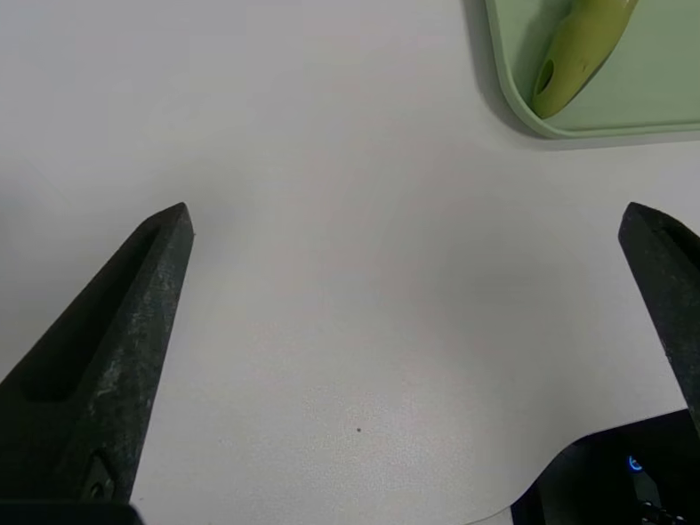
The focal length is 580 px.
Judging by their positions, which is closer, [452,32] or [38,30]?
[38,30]

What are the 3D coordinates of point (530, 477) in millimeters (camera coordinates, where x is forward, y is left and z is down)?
(268, -84, 99)

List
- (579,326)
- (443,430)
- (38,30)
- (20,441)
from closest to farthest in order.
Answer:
(20,441) → (38,30) → (443,430) → (579,326)

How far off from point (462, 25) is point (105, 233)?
18.9 cm

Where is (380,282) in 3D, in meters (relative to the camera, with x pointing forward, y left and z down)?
(0.254, -0.013, 0.009)

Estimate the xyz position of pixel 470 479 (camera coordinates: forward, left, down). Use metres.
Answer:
(0.259, -0.054, 0.097)

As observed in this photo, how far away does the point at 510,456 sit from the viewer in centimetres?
26.6

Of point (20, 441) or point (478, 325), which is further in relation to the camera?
point (478, 325)

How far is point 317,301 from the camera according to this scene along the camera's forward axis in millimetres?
245

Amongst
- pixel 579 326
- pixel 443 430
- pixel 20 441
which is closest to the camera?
pixel 20 441

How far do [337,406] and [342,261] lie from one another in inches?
2.41

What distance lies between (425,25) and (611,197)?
5.06 inches

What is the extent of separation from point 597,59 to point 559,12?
4.3 cm

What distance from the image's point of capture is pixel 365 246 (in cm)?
25.3

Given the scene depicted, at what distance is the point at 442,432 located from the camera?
25.7 cm

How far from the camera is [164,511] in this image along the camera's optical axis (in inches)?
8.79

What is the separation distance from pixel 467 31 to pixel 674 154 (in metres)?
0.13

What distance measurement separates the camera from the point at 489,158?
273 millimetres

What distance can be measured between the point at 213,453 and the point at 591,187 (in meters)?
0.22

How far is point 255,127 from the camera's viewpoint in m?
0.24

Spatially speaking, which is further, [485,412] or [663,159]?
[663,159]

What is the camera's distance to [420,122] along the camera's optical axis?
0.865ft

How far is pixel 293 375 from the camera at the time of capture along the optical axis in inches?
9.47
